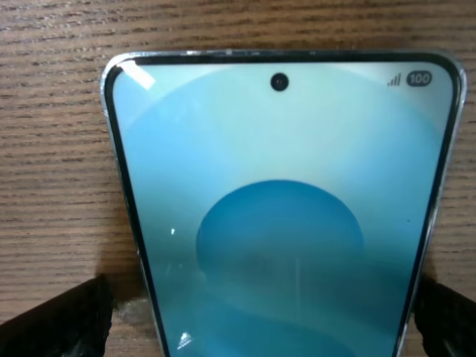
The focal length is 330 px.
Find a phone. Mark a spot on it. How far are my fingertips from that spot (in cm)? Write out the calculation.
Where the fingertips would meet: pixel (266, 298), depth ≈ 9.5 cm
Phone: pixel (281, 145), depth ≈ 6.9 cm
Forward = object depth - fingertip depth = 6.9 - 9.5 = -2.6 cm
Right of the fingertips ≈ 0.3 cm
Down from the fingertips ≈ -4.1 cm
Total distance = √(forward² + right² + down²) = √((-2.6)² + 0.3² + (-4.1)²) = 4.9 cm
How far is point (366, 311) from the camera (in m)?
0.09
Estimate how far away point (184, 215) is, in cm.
7.7
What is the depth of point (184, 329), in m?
0.09
